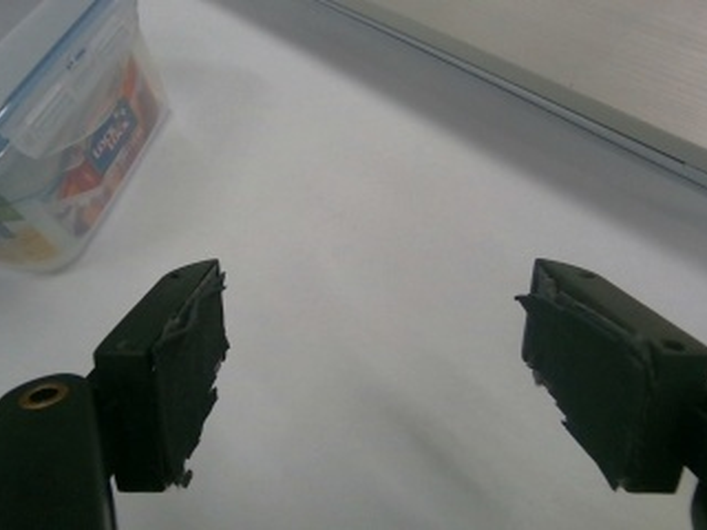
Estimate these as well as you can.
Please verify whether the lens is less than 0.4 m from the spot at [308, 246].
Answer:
yep
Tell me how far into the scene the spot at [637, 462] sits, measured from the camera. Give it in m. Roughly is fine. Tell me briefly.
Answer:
Estimated at 0.07 m.
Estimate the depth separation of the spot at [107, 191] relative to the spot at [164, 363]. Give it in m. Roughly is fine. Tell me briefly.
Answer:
The spot at [107, 191] is farther by 0.13 m.
